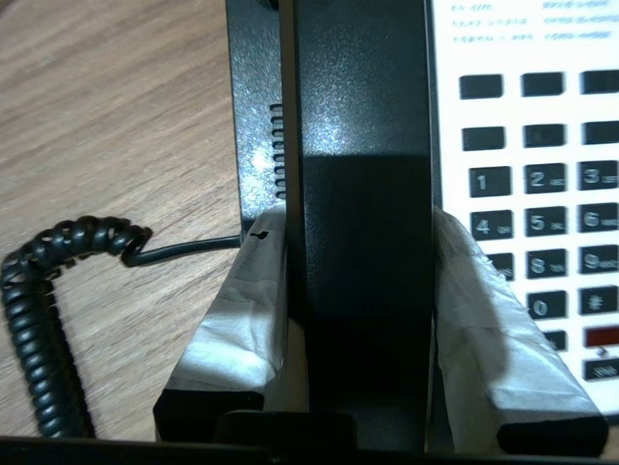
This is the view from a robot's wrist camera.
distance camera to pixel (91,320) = 7 inches.
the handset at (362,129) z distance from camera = 4 inches.
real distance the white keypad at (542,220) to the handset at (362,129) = 3 inches.
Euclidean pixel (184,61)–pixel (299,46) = 3 inches.
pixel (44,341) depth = 6 inches.
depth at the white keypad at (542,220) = 6 inches.
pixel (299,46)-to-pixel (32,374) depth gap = 2 inches.
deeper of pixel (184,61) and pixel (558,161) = Pixel (184,61).
